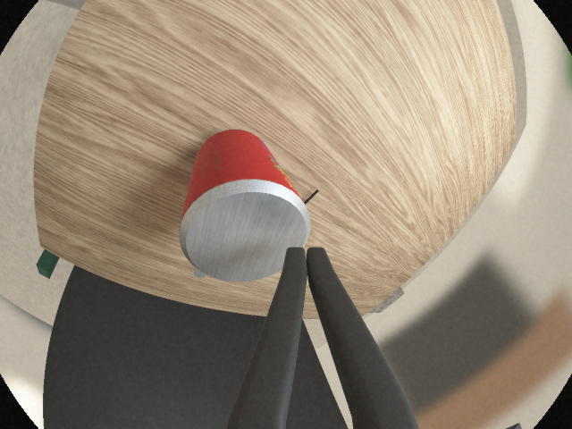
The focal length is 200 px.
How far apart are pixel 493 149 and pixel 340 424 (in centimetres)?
101.1

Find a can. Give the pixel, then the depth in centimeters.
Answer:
(240, 210), 9.2 centimeters

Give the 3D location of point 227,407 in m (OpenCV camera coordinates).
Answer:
(-0.153, 0.504, 0.347)

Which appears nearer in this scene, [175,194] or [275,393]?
[275,393]

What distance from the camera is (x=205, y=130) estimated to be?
6.33 inches

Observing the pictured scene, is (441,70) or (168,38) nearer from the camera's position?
(168,38)

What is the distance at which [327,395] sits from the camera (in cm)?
54.1

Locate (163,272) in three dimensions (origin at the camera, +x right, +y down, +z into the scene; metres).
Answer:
(-0.174, 0.082, 0.244)

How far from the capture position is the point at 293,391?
1.635 feet

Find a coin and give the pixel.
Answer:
(199,273)

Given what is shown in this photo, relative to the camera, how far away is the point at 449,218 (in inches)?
16.35

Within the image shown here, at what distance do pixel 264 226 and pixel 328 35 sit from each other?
0.592 ft

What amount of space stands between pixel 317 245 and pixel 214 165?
0.226 meters

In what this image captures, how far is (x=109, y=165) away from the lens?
143 millimetres

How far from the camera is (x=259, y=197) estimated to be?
0.091 meters

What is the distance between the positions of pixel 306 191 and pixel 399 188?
161 millimetres

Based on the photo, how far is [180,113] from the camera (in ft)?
0.475

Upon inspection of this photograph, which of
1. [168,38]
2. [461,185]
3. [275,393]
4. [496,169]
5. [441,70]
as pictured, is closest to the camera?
[275,393]

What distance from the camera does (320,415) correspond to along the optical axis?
44.9 cm
